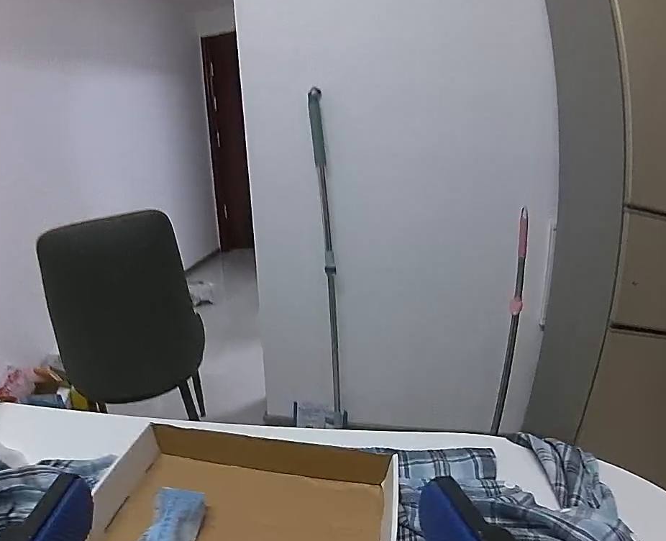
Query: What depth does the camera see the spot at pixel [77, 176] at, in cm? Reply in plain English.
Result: The range from the camera to the spot at pixel [77, 176] is 219.6 cm.
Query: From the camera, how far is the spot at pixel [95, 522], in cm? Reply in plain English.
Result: Relative to the camera, the spot at pixel [95, 522] sits at a depth of 27.9 cm.
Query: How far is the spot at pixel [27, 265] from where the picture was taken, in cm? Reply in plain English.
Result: In camera coordinates, the spot at pixel [27, 265] has a depth of 181.3 cm.
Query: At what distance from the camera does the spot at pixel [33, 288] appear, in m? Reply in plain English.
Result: The distance between the lens and the spot at pixel [33, 288] is 1.852 m.
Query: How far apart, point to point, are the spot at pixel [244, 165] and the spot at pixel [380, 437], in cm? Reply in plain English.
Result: The spot at pixel [244, 165] and the spot at pixel [380, 437] are 382.7 cm apart.
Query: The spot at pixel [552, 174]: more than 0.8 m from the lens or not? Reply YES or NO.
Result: YES
